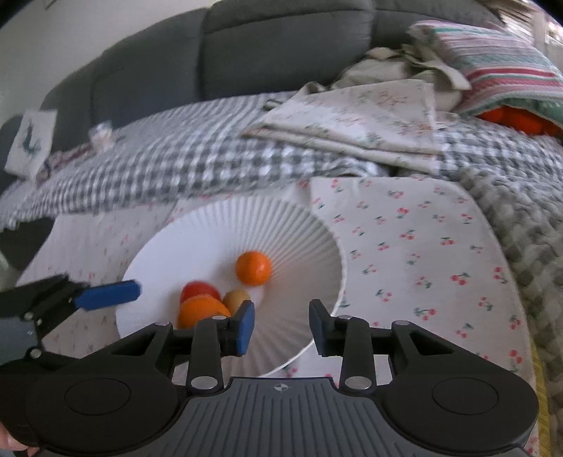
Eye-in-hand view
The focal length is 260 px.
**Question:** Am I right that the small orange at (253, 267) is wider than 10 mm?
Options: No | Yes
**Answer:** Yes

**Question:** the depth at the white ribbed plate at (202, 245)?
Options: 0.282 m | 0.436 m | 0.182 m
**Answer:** 0.282 m

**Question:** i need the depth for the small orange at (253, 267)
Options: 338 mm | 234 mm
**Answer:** 234 mm

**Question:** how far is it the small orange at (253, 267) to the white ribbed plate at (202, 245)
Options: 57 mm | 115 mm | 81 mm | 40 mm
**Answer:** 81 mm

